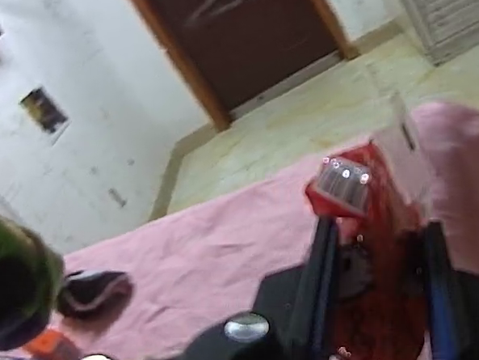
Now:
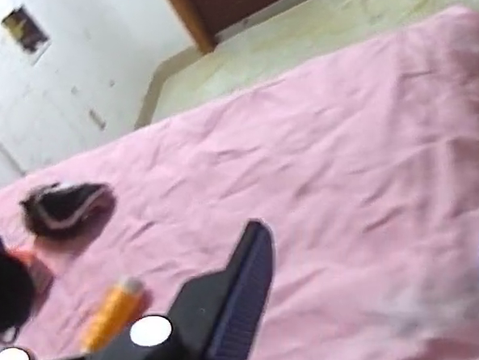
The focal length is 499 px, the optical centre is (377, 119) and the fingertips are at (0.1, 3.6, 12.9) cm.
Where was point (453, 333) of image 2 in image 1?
out of view
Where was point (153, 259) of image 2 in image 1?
[166, 339]
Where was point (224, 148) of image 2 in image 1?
[226, 242]
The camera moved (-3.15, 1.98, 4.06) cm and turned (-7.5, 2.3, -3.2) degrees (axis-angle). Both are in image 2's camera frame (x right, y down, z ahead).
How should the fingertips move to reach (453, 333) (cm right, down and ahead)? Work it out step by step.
In image 1: out of view, so can't triangulate
Depth by eye ≈ 16.2 cm
Right of the camera ≈ 2.7 cm
Down from the camera ≈ 7.5 cm
From the fingertips = (right, down, depth) - fingertips = (2.7, 7.5, 16.2) - (0.1, 3.6, 12.9) = (2.6, 3.9, 3.3) cm
Would the fingertips close on that exact spot? no
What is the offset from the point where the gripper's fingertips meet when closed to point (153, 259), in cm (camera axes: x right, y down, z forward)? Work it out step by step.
In image 1: (166, 339)
Lens distortion: too large to triangulate
Depth by eye ≈ 26.8 cm
Right of the camera ≈ -13.4 cm
Down from the camera ≈ 8.4 cm
From the fingertips = (right, down, depth) - fingertips = (-13.4, 8.4, 26.8) - (0.1, 3.6, 12.9) = (-13.5, 4.8, 13.9) cm
Would the fingertips close on that exact spot? no
